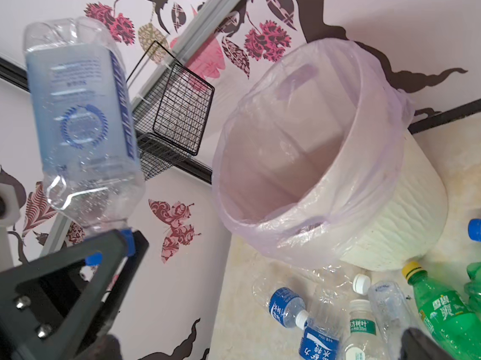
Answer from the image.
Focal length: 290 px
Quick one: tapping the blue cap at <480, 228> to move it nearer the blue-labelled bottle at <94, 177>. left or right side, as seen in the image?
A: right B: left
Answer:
A: right
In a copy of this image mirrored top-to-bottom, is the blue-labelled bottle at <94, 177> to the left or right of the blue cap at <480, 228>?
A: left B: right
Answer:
A: left
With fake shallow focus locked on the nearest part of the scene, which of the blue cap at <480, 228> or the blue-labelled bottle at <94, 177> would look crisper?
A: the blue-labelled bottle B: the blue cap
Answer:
A: the blue-labelled bottle
